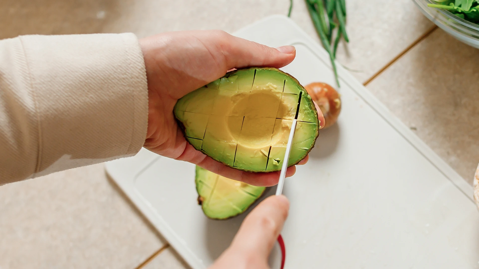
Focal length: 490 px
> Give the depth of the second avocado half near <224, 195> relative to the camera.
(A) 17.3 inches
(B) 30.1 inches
A
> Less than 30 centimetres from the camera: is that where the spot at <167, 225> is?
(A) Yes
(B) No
B
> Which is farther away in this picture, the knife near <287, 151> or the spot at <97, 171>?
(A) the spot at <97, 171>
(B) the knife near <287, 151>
A
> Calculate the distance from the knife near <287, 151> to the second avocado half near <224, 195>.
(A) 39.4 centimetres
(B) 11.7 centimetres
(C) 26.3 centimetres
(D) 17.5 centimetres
B
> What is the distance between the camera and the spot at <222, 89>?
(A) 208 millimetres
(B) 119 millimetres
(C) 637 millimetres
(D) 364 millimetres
D
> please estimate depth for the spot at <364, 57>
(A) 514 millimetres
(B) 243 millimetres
A
